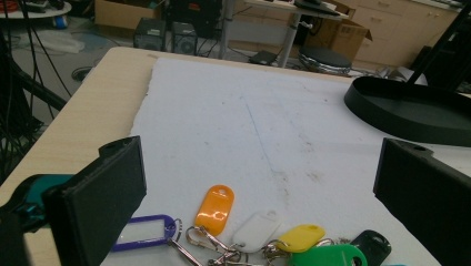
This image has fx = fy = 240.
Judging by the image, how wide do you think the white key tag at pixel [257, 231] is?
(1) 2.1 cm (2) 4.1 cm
1
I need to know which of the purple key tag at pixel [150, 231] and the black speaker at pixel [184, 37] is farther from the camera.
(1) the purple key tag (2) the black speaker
2
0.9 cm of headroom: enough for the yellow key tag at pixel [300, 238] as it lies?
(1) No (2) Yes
1
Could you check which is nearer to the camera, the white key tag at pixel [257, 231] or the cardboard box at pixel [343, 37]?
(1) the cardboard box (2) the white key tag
2
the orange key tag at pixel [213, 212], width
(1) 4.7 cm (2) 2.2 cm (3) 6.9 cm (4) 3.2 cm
2
